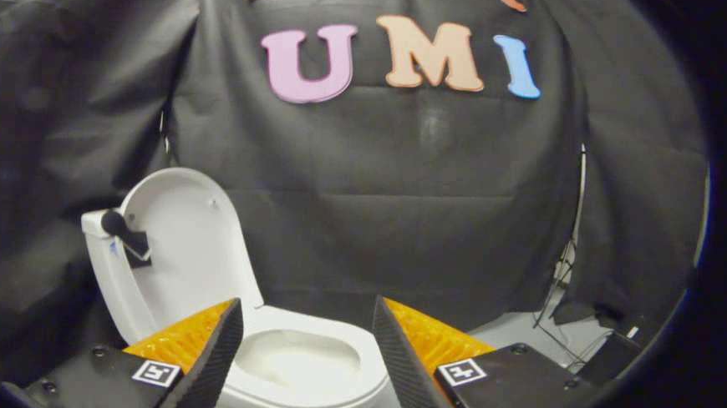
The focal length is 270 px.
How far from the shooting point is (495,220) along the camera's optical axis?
2.743 ft

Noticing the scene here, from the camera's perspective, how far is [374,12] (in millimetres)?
686

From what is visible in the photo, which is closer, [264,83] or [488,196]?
[264,83]

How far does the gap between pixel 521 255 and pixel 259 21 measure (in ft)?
4.348

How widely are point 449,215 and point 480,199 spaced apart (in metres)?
0.120

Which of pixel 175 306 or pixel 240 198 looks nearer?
pixel 175 306

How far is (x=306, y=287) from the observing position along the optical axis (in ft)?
2.794

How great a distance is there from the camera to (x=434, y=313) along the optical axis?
89.6 centimetres

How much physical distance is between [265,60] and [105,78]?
1.679ft

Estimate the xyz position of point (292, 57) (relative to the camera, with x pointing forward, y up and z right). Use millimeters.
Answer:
(718, 528, -203)

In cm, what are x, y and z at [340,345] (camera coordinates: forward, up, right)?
(50.1, -34.1, -3.5)

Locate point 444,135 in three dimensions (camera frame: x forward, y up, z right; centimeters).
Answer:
(78.2, 23.2, 24.9)

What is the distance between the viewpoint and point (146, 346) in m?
0.070

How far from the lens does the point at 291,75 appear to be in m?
0.731

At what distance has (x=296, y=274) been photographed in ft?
2.766

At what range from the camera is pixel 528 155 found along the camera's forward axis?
801 millimetres

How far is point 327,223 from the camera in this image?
32.08 inches

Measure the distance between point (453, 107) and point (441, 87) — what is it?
79 mm

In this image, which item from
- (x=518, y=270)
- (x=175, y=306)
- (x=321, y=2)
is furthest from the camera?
(x=518, y=270)

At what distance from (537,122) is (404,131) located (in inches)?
20.19

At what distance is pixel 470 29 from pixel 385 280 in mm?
1026

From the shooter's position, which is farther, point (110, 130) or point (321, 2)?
point (321, 2)

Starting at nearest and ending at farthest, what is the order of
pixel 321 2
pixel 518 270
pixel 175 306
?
pixel 175 306
pixel 321 2
pixel 518 270
